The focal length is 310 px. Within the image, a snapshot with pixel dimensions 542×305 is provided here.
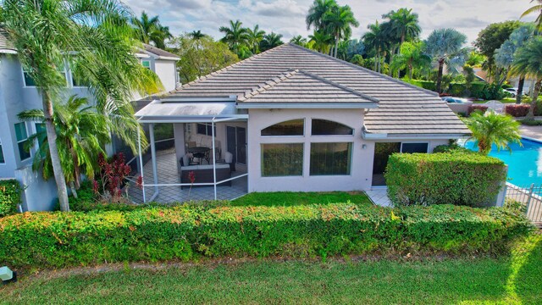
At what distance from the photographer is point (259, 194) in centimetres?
1407

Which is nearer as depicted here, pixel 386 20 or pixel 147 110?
pixel 147 110

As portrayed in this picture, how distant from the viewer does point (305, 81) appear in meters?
14.4

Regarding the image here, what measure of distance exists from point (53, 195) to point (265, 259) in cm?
875

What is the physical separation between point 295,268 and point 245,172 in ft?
28.5

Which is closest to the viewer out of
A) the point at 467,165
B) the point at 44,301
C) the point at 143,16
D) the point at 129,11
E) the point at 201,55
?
the point at 44,301

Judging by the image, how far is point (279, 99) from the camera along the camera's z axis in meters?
12.9

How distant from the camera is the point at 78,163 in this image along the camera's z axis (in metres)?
11.0

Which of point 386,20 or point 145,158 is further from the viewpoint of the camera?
point 386,20

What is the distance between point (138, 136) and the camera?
39.2 feet

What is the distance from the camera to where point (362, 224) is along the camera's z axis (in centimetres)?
873

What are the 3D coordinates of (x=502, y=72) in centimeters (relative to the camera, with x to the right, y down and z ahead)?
(4495, -1553, 5928)

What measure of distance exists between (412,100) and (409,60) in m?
32.9

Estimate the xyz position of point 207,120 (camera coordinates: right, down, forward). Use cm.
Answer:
(-257, -128, 1229)

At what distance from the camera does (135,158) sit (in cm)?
1717

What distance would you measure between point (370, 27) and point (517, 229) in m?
58.6

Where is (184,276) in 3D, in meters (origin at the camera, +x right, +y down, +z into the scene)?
(-2.34, 3.34, 8.23)

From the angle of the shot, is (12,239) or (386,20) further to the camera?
(386,20)

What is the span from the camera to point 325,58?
63.8 ft

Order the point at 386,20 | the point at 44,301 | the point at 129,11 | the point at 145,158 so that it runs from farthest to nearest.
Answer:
1. the point at 386,20
2. the point at 145,158
3. the point at 129,11
4. the point at 44,301

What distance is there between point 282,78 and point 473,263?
10.3 m

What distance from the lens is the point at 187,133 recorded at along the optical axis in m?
20.3

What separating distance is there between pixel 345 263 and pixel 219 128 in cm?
1104
